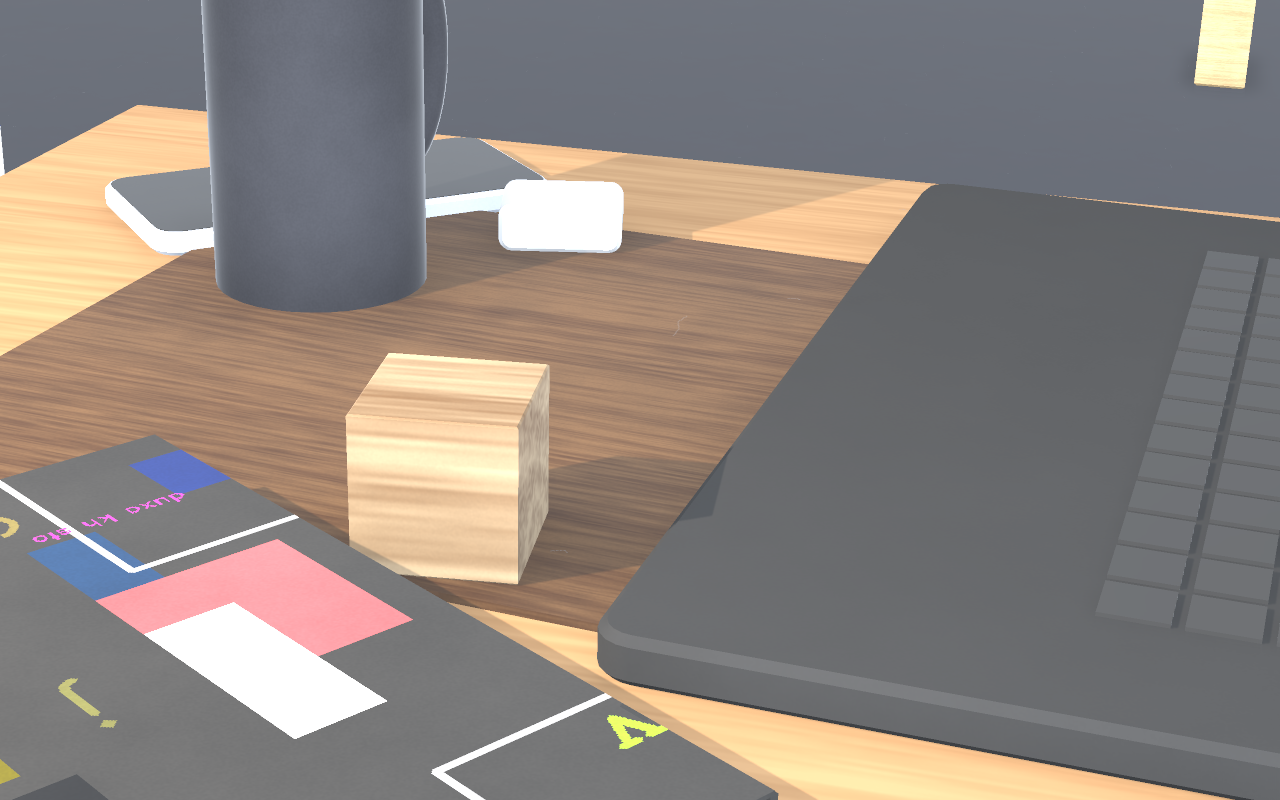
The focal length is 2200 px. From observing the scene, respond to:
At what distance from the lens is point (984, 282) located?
2.217 feet

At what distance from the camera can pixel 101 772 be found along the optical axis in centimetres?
39.1

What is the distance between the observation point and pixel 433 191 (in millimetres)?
762

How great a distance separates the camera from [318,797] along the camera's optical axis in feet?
1.26

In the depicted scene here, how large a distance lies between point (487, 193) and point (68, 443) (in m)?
0.23

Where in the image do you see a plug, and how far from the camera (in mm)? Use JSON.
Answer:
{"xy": [561, 216], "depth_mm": 718}

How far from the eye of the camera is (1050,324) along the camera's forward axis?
64.3 centimetres

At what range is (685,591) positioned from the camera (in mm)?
482

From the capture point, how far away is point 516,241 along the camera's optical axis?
72.1 cm

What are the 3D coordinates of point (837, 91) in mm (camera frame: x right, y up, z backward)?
(316, 493, -3521)

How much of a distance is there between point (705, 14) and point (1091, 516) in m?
3.57

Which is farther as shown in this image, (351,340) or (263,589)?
(351,340)

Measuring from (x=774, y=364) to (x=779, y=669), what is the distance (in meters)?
0.19

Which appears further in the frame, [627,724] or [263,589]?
[263,589]

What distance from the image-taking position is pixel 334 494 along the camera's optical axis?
547mm

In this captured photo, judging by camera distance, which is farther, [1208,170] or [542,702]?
[1208,170]

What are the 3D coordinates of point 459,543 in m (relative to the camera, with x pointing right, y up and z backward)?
(-0.041, -0.033, -0.502)

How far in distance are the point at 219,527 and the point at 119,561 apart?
25 millimetres
